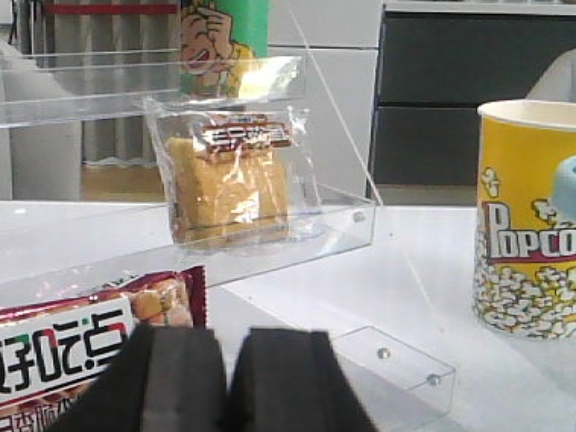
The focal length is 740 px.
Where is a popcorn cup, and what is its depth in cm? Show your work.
Position in the image: (535, 216)
Endpoints: (545, 339), (562, 102)
Size in pixels = √((562 - 545)² + (339 - 102)²) = 238 px
True size ≈ 20.1 cm
Distance from the camera = focal length · true size / size in pixels = 740 · 20.1 / 238 = 62.5 cm
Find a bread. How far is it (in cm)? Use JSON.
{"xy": [228, 177], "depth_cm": 46.5}
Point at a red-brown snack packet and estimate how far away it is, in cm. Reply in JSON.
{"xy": [50, 367], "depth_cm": 34.1}
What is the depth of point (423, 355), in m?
0.578
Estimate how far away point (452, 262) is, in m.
0.774
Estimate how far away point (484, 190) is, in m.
0.605
